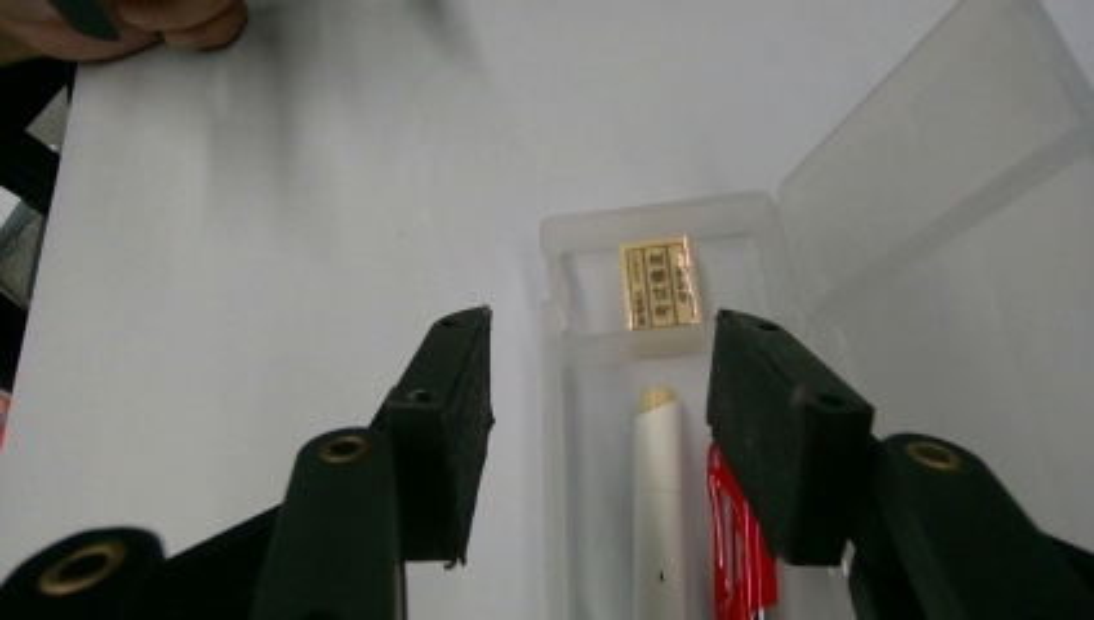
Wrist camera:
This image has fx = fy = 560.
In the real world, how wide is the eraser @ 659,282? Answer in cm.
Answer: Around 2.0 centimetres across.
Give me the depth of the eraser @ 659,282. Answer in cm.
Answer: Roughly 16.8 centimetres.
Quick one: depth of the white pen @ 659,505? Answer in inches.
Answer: Approximately 5.6 inches.
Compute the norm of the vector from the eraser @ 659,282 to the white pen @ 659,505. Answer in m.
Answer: Looks like 0.063 metres.
